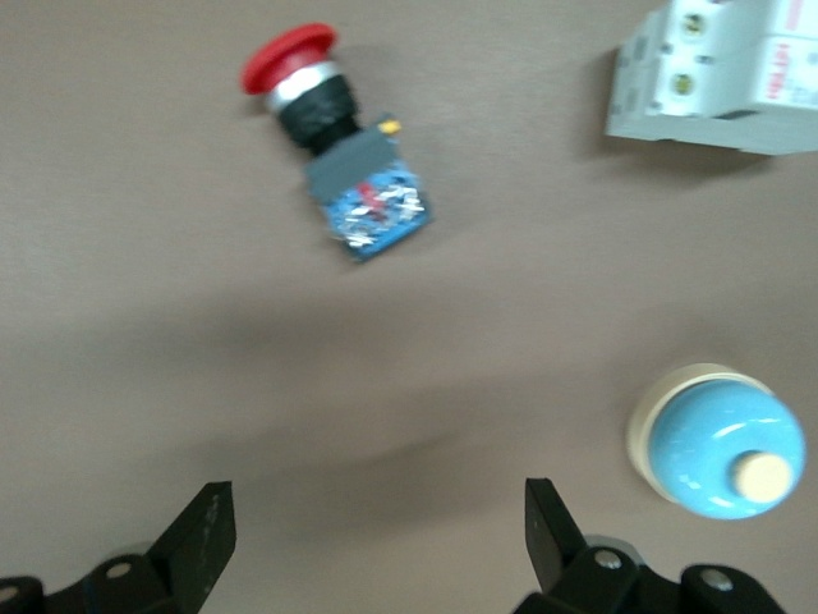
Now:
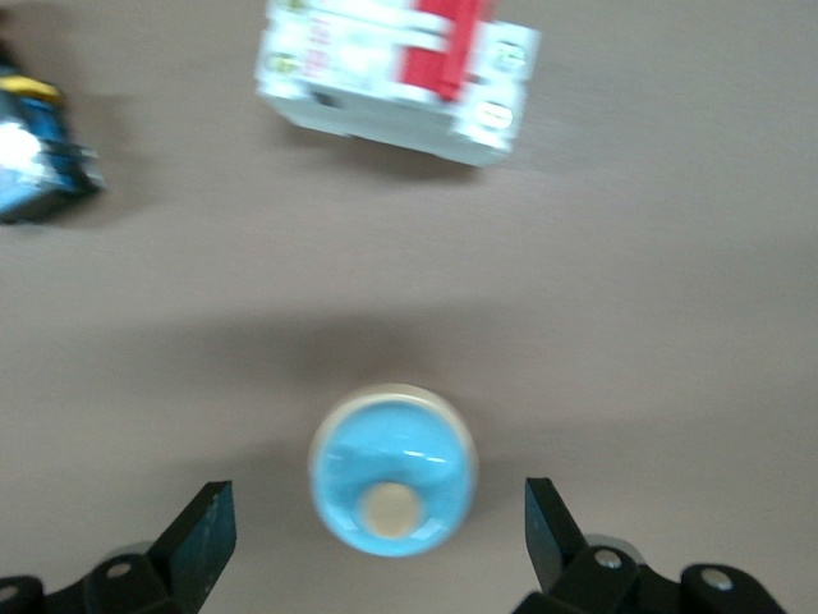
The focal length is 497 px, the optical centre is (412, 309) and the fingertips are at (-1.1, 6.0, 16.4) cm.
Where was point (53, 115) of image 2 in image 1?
[398, 150]
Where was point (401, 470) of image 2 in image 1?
[763, 439]
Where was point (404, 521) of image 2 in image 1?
[780, 483]
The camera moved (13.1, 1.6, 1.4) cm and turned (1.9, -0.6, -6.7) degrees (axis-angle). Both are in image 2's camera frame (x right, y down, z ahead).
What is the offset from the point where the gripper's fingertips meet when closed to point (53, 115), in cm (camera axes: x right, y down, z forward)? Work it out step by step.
Same point in image 1: (398, 150)
Lens distortion: small
Corrected for the turn = (398, 150) rotated by (-1.9, 0.6, 6.7) degrees = (421, 168)
Parallax in x = 421 - 53 = 368 px
Pixels from centre = 421 - 412 = 9 px
Depth = (focal length * move right - pixels from centre * move ahead) / parallax = (497 * 13.1 - 9 * 1.4) / 368 = (6510.7 - 12.6) / 368 = 6498.1 / 368 = 17.7 cm
Right of the camera: about -13.0 cm
Down from the camera: about -7.0 cm
Offset = (right, down, depth) - fingertips = (-13.0, -7.0, 17.7) - (-1.1, 6.0, 16.4) = (-11.9, -13.0, 1.3) cm
Between the fingers? no
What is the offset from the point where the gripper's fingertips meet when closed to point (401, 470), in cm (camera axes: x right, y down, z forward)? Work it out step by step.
Same point in image 1: (763, 439)
Lens distortion: small
Corrected for the turn = (763, 439) rotated by (-1.9, 0.6, 6.7) degrees = (756, 499)
Parallax in x = 756 - 401 = 355 px
Pixels from centre = 756 - 412 = 344 px
Depth = (focal length * move right - pixels from centre * move ahead) / parallax = (497 * 13.1 - 344 * 1.4) / 355 = (6510.7 - 481.6) / 355 = 6029.1 / 355 = 17.0 cm
Right of the camera = (x - centre x) * depth / focal length = (401 - 412) * 17.0 / 497 = -0.4 cm
Down from the camera = (y - centre y) * depth / focal length = (470 - 309) * 17.0 / 497 = 5.5 cm
Offset = (right, down, depth) - fingertips = (-0.4, 5.5, 17.0) - (-1.1, 6.0, 16.4) = (0.7, -0.5, 0.6) cm
Between the fingers? maybe
